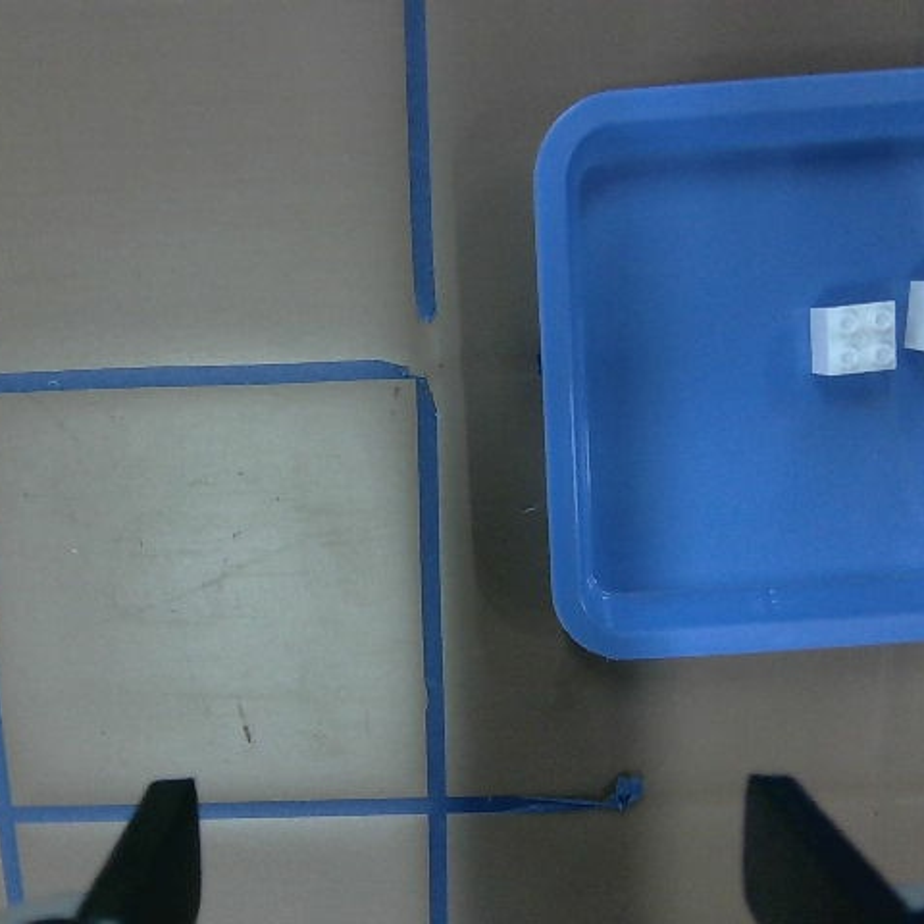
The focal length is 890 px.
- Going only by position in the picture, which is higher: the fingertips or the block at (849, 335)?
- the block at (849, 335)
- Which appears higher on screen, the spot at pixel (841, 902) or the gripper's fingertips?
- the gripper's fingertips
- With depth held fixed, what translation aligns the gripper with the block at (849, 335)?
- 19.3 cm to the right; 8.9 cm up
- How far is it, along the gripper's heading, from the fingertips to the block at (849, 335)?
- 27.2 cm
